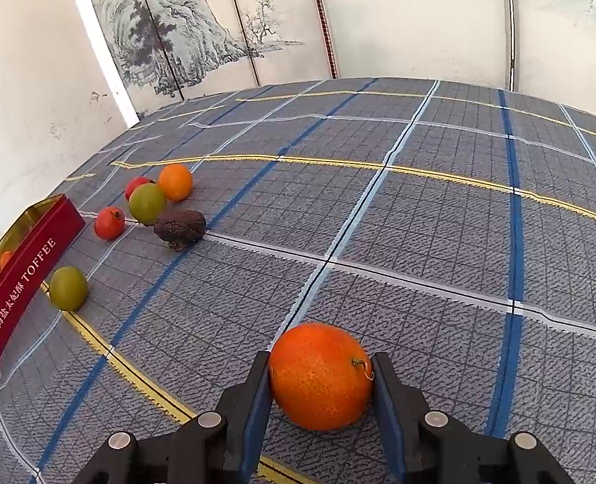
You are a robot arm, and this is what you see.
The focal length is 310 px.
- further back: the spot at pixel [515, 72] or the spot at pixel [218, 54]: The spot at pixel [218, 54].
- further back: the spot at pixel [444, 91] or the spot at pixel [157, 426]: The spot at pixel [444, 91].
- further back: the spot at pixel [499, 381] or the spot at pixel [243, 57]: The spot at pixel [243, 57].
